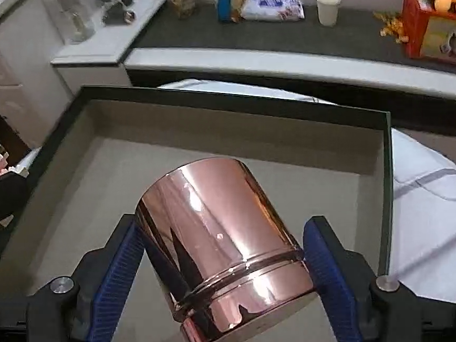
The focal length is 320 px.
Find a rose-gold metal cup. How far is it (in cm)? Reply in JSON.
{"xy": [226, 260], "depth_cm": 8.6}
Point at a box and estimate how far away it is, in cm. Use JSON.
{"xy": [448, 37], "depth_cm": 67.3}
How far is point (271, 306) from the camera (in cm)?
7.7
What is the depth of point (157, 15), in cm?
108.1
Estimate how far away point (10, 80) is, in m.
0.869
